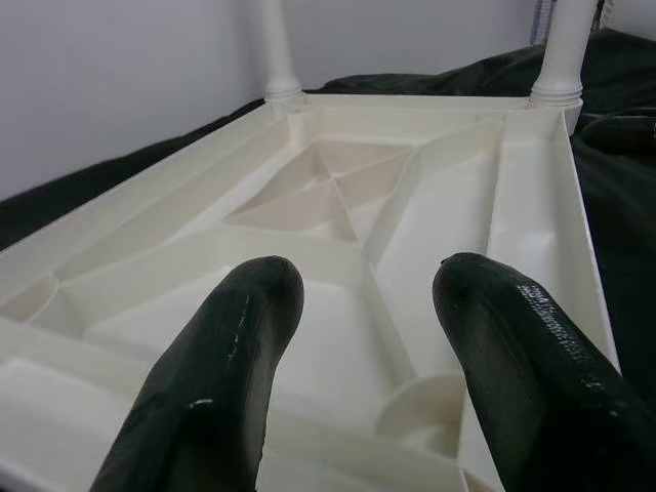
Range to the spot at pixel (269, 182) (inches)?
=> 14.7
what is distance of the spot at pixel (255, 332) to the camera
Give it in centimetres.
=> 6.9
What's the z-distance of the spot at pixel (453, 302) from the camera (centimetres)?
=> 9.0
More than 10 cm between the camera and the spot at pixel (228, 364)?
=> Nope
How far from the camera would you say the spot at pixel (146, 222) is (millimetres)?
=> 302
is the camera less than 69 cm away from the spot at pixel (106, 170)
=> Yep
